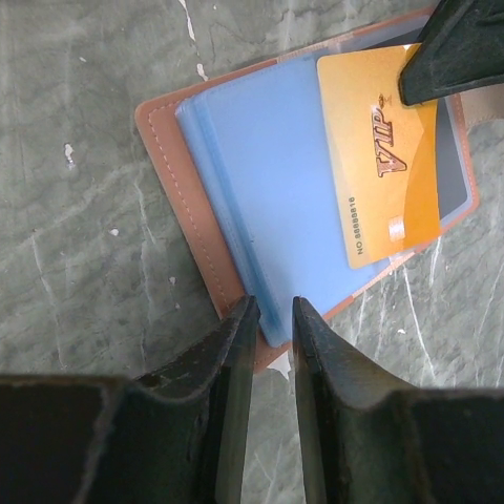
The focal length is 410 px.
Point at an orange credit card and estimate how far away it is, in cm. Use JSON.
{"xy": [381, 139], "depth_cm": 16.9}
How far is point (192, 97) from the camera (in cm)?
12.7
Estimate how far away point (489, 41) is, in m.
0.15
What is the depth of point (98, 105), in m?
0.12
